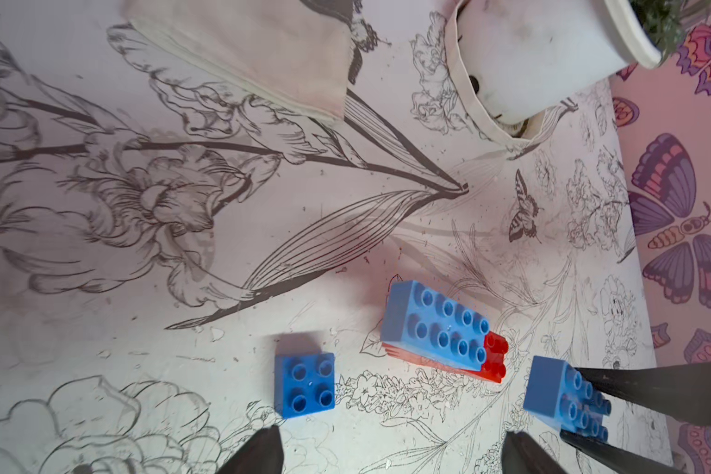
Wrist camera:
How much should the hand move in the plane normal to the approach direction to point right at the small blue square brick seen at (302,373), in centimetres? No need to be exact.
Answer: left by 5cm, down by 4cm
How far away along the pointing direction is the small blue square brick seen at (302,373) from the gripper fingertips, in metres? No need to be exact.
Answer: around 0.07m
